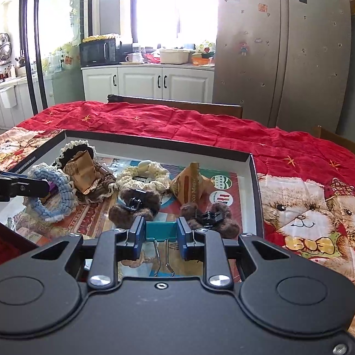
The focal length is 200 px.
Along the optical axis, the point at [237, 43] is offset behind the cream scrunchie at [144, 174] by 724 mm.
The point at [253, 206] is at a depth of 214 mm.
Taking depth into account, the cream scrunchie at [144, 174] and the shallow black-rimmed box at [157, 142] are 62 mm apart.
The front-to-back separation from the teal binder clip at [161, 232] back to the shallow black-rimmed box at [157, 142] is 170 mm.
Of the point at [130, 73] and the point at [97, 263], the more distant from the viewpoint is the point at [130, 73].
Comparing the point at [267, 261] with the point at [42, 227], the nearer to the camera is the point at [267, 261].
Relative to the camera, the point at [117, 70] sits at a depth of 1639 mm.
